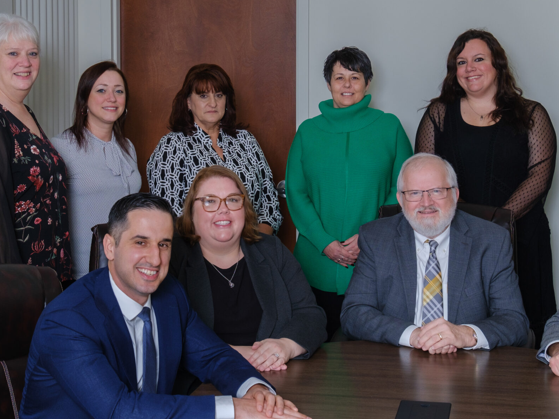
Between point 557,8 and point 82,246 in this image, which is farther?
point 557,8

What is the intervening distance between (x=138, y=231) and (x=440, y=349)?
3.33ft

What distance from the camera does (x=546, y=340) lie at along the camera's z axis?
83.9 inches

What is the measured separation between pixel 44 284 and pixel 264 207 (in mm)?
1645

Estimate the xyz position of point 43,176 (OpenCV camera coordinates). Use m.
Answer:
(-0.93, -0.13, 2.85)

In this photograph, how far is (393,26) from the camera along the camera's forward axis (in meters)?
4.26

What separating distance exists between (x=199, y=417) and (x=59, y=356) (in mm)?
406

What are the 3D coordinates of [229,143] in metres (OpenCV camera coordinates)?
(-0.25, -0.33, 3.62)

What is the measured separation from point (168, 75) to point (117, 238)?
2.80 metres

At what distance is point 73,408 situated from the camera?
1.86 metres

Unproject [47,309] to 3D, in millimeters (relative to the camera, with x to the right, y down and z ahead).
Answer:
(-598, 260, 1867)

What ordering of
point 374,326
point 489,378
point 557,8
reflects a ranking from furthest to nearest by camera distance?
point 557,8, point 374,326, point 489,378

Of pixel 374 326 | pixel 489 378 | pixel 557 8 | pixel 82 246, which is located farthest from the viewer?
pixel 557 8

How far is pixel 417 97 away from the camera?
14.0 ft

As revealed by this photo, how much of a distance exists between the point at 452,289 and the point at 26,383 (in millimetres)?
1489

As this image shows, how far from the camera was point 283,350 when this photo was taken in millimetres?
2160

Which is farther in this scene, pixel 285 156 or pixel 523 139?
pixel 285 156

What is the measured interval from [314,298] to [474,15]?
2297mm

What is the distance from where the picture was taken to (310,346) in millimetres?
2285

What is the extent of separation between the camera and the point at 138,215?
2.00m

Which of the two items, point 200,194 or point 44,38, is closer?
point 200,194

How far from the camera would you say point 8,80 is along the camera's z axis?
2853 millimetres

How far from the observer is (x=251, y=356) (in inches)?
85.3
